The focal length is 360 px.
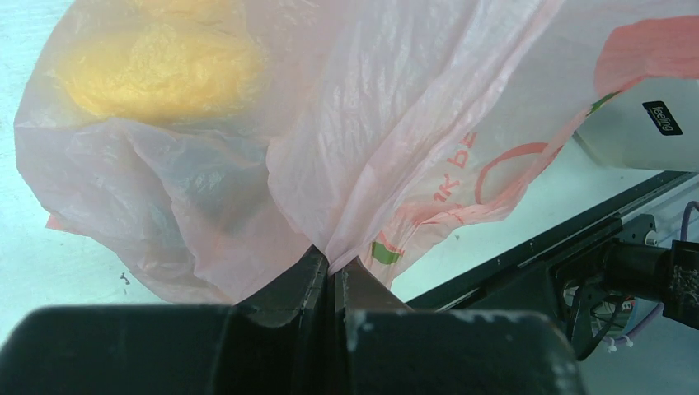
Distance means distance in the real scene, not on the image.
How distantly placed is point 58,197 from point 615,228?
564 millimetres

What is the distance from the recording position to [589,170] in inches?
16.82

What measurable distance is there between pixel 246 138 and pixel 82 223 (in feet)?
0.383

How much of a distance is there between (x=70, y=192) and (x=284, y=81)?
156mm

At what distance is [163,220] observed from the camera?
0.789 ft

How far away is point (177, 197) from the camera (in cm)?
24.2

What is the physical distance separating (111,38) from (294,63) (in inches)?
4.59

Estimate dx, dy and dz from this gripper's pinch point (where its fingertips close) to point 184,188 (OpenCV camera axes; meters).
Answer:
(-0.106, -0.026, 0.093)

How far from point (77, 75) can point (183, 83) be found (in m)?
0.061

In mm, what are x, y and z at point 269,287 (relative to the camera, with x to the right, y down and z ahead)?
(-20, 22, 90)

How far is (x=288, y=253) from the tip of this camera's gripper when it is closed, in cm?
12.3

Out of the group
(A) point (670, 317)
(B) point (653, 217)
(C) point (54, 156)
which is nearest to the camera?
(C) point (54, 156)

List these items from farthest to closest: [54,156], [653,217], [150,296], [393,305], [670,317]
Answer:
[653,217] → [670,317] → [150,296] → [54,156] → [393,305]

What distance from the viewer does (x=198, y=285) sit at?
256mm

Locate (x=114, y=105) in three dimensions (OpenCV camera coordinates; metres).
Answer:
(-0.152, -0.063, 0.230)

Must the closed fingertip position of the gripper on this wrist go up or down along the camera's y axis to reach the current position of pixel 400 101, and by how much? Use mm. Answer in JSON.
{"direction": "up", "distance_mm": 63}

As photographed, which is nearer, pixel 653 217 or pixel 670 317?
pixel 670 317

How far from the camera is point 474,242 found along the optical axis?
0.359 meters

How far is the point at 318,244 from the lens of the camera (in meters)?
0.136

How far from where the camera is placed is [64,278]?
0.735 feet

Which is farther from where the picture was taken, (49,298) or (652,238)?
(652,238)

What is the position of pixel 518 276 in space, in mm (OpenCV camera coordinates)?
(186, 81, 386)

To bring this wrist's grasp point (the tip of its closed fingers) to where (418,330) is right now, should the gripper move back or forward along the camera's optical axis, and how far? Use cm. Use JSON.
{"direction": "back", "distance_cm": 11.8}

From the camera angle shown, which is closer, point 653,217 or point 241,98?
point 241,98

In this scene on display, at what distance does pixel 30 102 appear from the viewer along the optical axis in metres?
0.211

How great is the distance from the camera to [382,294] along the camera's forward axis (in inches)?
3.38

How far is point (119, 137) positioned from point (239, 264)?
0.115 meters
